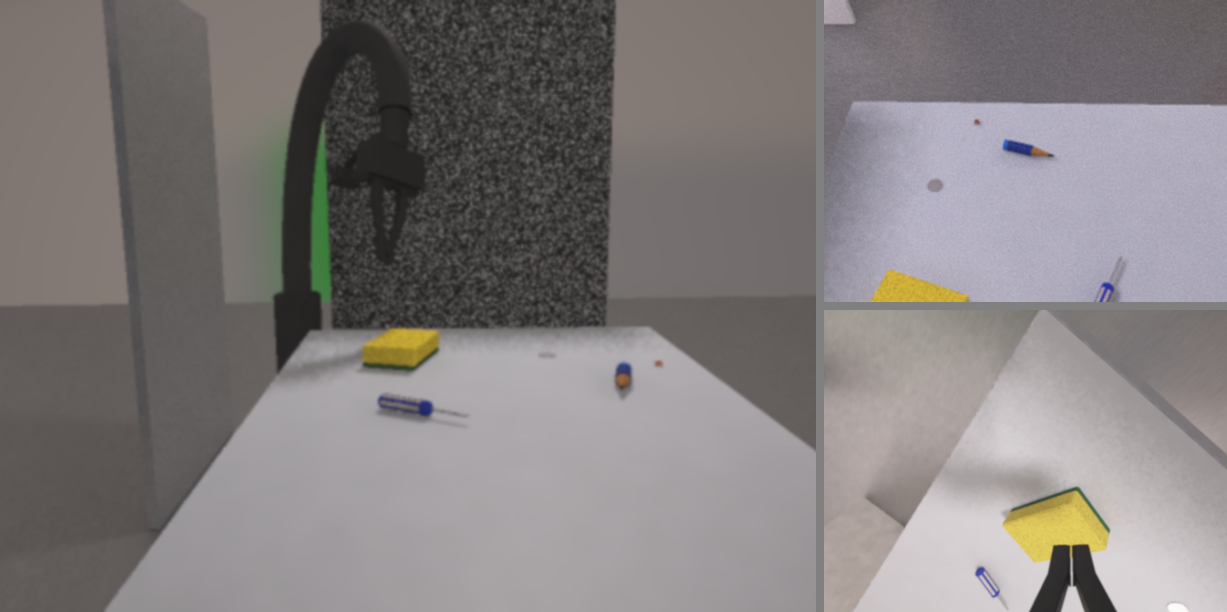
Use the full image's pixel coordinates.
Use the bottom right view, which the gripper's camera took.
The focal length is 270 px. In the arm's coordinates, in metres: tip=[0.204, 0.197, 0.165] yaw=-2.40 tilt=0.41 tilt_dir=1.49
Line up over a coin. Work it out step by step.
Coin: at (1177, 608)
Going straight down, the gripper lands at: (1104, 452)
Offset right in the picture ≈ 0.105 m
Offset up in the picture ≈ -0.222 m
Picture right, in the arm's axes = (cos(yaw), sin(yaw)) = (cos(-2.40), sin(-2.40)) = (-0.737, -0.675)
Picture up, in the arm's axes = (-sin(yaw), cos(yaw)) = (0.675, -0.737)
Move = offset right × picture right + offset up × picture up = 0.105 × (-0.737, -0.675) + (-0.222) × (0.675, -0.737) = (-0.227, 0.093) m
New position = tip + move = (0.204, 0.197) + (-0.227, 0.093) = (-0.023, 0.290) m
Length of the move = √((-0.227)² + 0.093²) = 0.245 m
Lined up before the move (within 0.02 m)? 0.245 ≥ 0.02, so no
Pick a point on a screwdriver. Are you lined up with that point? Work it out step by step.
Screwdriver: at (989, 584)
Going straight down, the gripper lands at: (1104, 452)
Offset right in the picture ≈ -0.176 m
Offset up in the picture ≈ -0.287 m
Picture right, in the arm's axes = (cos(yaw), sin(yaw)) = (cos(-2.40), sin(-2.40)) = (-0.737, -0.675)
Picture up, in the arm's axes = (-sin(yaw), cos(yaw)) = (0.675, -0.737)
Move = offset right × picture right + offset up × picture up = -0.176 × (-0.737, -0.675) + (-0.287) × (0.675, -0.737) = (-0.064, 0.330) m
New position = tip + move = (0.204, 0.197) + (-0.064, 0.330) = (0.140, 0.527) m
Length of the move = √((-0.064)² + 0.330²) = 0.336 m
Lined up (within 0.02 m)? 0.336 ≥ 0.02, so no
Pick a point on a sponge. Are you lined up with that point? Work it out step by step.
Sponge: at (1057, 524)
Going straight down, the gripper lands at: (1104, 452)
Offset right in the picture ≈ -0.043 m
Offset up in the picture ≈ -0.085 m
Picture right, in the arm's axes = (cos(yaw), sin(yaw)) = (cos(-2.40), sin(-2.40)) = (-0.737, -0.675)
Picture up, in the arm's axes = (-sin(yaw), cos(yaw)) = (0.675, -0.737)
Move = offset right × picture right + offset up × picture up = -0.043 × (-0.737, -0.675) + (-0.085) × (0.675, -0.737) = (-0.026, 0.092) m
New position = tip + move = (0.204, 0.197) + (-0.026, 0.092) = (0.178, 0.289) m
Length of the move = √((-0.026)² + 0.092²) = 0.096 m
Lined up (within 0.02 m)? 0.096 ≥ 0.02, so no
